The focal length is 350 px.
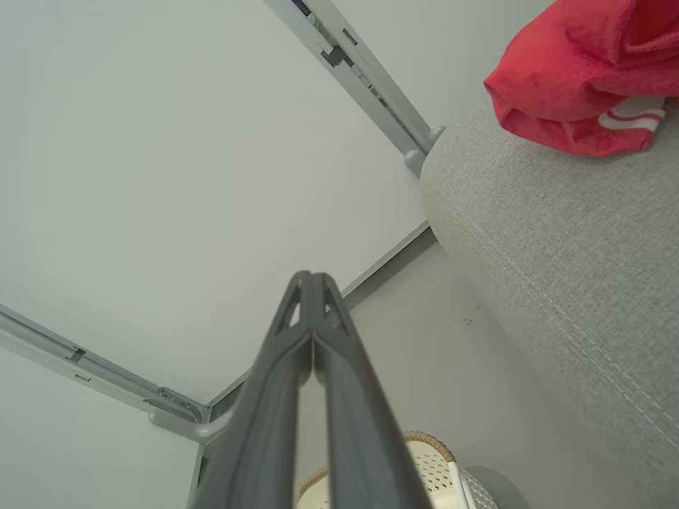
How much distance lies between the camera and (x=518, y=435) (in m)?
0.513

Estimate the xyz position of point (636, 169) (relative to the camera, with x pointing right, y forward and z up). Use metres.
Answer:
(0.184, 0.229, 0.053)

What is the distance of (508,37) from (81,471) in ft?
4.031

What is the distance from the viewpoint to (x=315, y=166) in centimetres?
73.8

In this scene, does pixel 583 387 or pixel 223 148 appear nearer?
pixel 583 387

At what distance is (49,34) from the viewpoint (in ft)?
1.772

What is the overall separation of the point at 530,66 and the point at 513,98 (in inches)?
0.83

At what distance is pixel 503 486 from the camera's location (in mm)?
487

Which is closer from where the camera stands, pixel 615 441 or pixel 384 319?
pixel 615 441

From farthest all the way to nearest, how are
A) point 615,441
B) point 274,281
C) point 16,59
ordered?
point 274,281 → point 16,59 → point 615,441

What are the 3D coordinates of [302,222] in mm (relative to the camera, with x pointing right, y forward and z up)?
(-87, 796, 73)

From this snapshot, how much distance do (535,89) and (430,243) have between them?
685mm

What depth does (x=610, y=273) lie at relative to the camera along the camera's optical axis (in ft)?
0.707

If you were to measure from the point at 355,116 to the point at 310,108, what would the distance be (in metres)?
0.093

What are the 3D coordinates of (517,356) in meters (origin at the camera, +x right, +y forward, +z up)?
(0.282, 0.583, -0.164)

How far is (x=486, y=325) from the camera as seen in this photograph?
0.656m

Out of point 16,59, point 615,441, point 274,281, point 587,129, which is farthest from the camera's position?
point 274,281

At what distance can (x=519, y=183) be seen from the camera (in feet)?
1.003

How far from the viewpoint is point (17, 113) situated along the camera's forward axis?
1.927ft

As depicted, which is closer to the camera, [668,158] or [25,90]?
[668,158]

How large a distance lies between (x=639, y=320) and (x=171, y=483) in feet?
3.253

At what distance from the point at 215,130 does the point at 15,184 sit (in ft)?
1.482

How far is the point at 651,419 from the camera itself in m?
0.182
